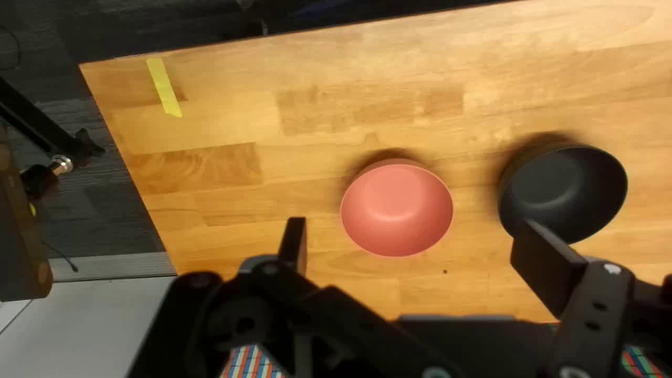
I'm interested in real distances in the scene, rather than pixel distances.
Measure point (396, 189) to point (366, 214), straight line.
Answer:
6.7 cm.
Measure point (303, 45) to point (133, 271), straight line.
Answer:
190.6 cm.
Measure point (618, 46) to point (111, 336), straight line.
Answer:
202.2 cm.
What's the depth to point (396, 189)?
Answer:
63.6 cm.
Checking: how far is point (618, 46) from my camera right now?
Answer:
50.4 cm.
Point (366, 214) closer than 200 cm to the lens? Answer yes or no.
Answer:
Yes.
Distance of point (133, 271) from the lens?
Answer:
201.7 cm.
Would you say point (303, 45) sits under 80 cm away from the camera? Answer yes or no.
Answer:
Yes.
